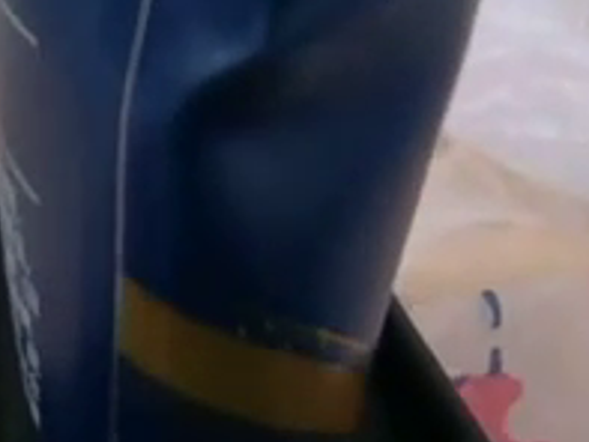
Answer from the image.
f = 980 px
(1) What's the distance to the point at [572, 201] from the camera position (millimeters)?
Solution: approximately 209 mm
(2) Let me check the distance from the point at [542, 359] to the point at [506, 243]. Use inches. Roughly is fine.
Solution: approximately 1 in
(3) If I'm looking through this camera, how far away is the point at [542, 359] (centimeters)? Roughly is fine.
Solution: approximately 22 cm
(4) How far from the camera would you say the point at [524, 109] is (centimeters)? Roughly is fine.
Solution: approximately 20 cm
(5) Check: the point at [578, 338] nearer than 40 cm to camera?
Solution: yes
